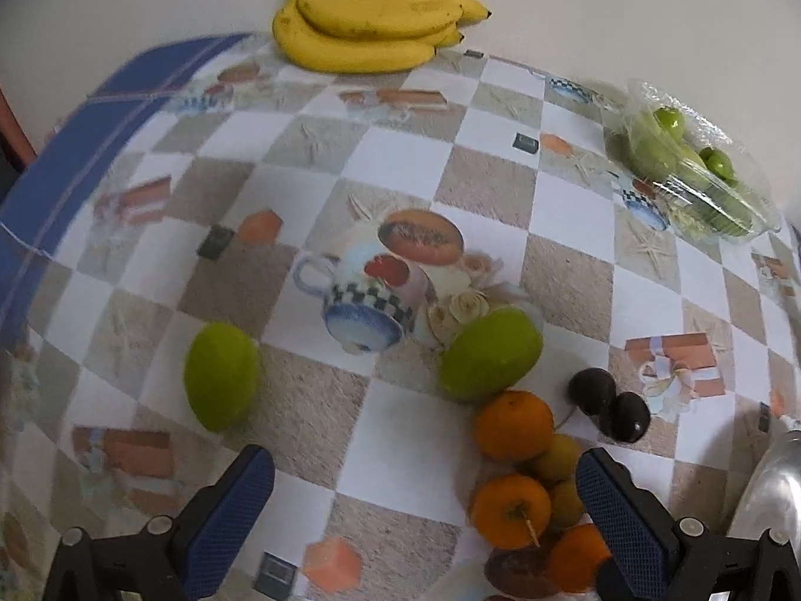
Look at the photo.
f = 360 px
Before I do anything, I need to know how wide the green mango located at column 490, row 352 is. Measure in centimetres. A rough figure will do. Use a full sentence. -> The breadth of the green mango located at column 490, row 352 is about 4cm.
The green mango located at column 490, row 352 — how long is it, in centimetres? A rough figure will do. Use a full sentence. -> In real life, the green mango located at column 490, row 352 is about 6cm long.
